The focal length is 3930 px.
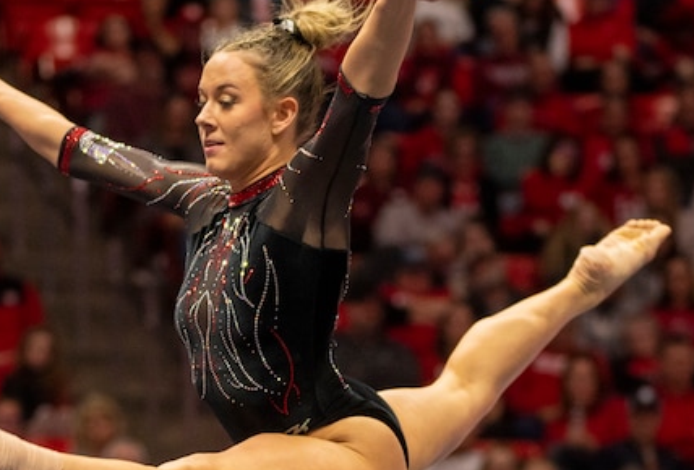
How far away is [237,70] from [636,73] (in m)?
15.6

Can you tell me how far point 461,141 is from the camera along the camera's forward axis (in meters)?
22.4

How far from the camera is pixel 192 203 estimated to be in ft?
33.3

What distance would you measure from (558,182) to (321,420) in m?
13.1

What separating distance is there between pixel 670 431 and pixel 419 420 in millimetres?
9719

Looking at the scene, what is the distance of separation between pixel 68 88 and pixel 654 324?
3606 mm

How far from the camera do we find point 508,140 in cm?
2313

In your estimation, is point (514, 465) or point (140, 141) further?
point (140, 141)

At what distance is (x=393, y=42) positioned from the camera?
8537 mm

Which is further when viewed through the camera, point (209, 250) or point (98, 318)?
point (98, 318)

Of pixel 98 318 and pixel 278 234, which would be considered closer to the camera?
pixel 278 234

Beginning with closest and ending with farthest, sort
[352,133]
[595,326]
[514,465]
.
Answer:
[352,133] < [514,465] < [595,326]

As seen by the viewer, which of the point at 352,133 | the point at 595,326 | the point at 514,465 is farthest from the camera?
the point at 595,326

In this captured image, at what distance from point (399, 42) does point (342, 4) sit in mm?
1335

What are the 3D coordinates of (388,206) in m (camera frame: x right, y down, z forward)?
(0.23, -0.16, 21.81)

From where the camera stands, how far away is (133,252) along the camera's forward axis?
21297mm

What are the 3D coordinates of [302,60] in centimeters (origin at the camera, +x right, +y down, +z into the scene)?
(-11, -43, 963)

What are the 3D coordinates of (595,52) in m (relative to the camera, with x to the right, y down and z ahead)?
(1.59, -1.16, 25.12)

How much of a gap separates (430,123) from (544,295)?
12.3 m

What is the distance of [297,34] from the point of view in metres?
9.69

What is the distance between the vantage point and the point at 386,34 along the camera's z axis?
27.9 ft

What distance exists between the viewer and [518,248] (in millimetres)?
22159

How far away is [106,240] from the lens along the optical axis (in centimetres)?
2168
